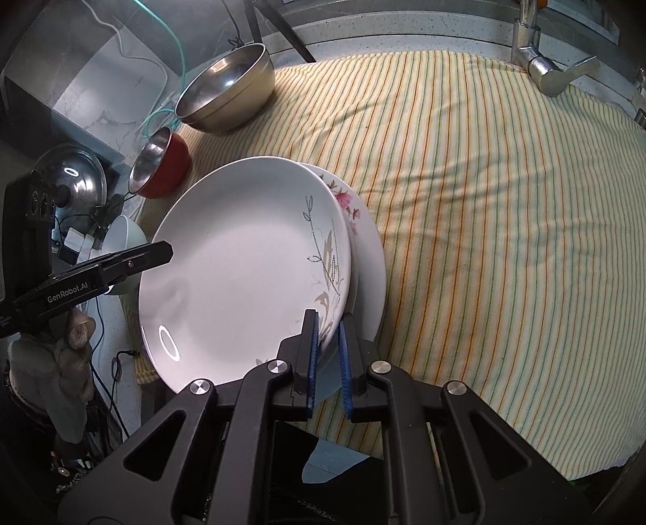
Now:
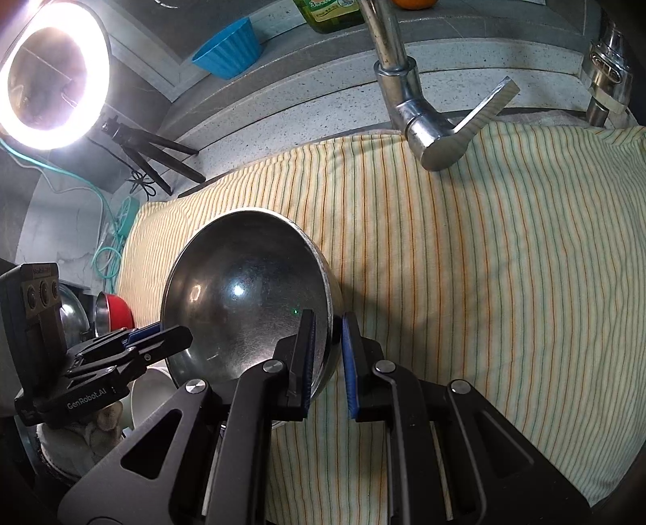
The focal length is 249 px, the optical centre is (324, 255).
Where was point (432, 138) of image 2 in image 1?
[547, 70]
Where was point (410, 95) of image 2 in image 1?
[531, 44]
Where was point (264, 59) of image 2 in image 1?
out of view
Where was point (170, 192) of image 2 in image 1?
hidden
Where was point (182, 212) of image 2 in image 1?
[297, 70]
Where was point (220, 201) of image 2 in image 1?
[351, 65]
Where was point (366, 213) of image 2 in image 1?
[501, 96]
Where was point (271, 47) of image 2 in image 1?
out of view
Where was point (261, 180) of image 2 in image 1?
[401, 59]
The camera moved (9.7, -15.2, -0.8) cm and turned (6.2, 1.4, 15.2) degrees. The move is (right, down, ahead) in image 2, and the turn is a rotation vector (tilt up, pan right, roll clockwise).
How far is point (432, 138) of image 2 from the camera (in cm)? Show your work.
Same point in image 1: (547, 70)
Lens distortion: too large to triangulate
Depth ≈ 15.1 cm
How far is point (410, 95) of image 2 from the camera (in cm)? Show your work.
Same point in image 1: (531, 44)
Lens distortion: too large to triangulate
Depth ≈ 16.4 cm
